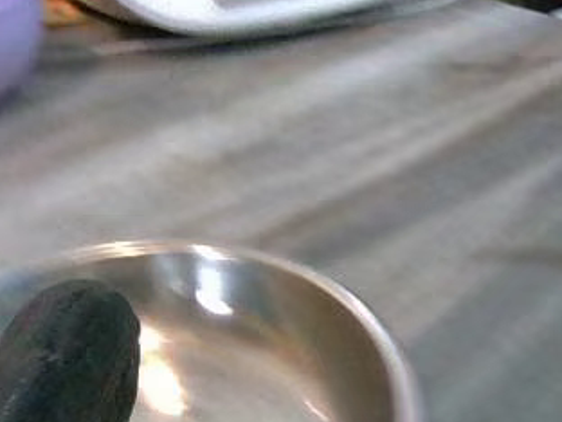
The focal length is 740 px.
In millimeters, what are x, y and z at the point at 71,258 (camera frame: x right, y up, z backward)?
(-69, -16, -247)

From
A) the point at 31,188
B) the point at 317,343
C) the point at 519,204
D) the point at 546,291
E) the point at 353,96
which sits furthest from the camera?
the point at 353,96

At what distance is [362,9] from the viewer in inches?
21.80

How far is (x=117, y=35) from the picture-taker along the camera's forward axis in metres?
0.55

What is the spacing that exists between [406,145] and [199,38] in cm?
20.2

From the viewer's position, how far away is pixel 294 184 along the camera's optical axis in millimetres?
353

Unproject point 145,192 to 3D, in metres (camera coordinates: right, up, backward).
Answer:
(-0.064, 0.009, -0.359)

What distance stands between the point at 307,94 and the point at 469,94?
9.4 cm

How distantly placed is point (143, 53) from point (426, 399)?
37.0cm

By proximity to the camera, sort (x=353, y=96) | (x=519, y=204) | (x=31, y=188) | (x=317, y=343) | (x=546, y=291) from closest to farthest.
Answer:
(x=317, y=343), (x=546, y=291), (x=519, y=204), (x=31, y=188), (x=353, y=96)

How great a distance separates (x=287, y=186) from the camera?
35.2 cm

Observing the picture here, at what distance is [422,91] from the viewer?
0.44m

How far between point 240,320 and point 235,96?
23.4 centimetres

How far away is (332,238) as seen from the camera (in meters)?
0.31

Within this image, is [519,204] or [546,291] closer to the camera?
[546,291]

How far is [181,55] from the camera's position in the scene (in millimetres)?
515

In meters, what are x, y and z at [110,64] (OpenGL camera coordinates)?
(-0.112, 0.096, -0.509)

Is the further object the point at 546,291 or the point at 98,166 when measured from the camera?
the point at 98,166

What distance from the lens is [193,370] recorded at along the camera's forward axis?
0.754 feet

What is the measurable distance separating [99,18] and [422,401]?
17.49 inches

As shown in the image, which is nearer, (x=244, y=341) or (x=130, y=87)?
(x=244, y=341)

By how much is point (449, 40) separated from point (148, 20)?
199mm

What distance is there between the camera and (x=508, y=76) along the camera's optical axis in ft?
1.47
